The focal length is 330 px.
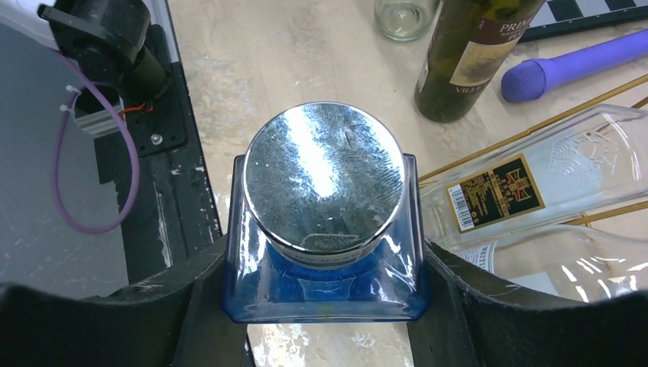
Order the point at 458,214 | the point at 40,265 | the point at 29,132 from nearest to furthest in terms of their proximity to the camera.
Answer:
the point at 458,214, the point at 40,265, the point at 29,132

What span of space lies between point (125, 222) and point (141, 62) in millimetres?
186

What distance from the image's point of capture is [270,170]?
0.085 metres

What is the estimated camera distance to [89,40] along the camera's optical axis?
312 millimetres

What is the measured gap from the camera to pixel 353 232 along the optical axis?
0.077 metres

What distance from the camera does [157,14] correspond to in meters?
0.485

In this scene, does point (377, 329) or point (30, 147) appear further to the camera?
point (30, 147)

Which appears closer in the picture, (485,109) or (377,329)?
(377,329)

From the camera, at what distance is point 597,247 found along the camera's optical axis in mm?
220

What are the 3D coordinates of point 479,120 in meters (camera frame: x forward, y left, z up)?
(0.414, -0.187, 0.085)

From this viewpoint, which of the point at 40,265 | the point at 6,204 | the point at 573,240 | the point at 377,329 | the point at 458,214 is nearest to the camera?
the point at 573,240

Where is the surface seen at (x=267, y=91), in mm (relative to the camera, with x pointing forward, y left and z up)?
(441, 83, 129)

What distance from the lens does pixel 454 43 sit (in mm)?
292

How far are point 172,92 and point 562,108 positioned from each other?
1.643ft

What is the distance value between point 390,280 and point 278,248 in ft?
0.110

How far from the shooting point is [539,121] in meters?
0.410

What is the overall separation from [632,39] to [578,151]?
0.312m

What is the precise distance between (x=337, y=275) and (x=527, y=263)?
200 mm

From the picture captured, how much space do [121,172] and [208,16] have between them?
25.8cm

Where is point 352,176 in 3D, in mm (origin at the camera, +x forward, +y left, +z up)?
(83, -6, 3)

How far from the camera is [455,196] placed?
293 millimetres

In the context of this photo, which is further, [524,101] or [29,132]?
[29,132]

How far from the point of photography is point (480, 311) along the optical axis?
0.217ft
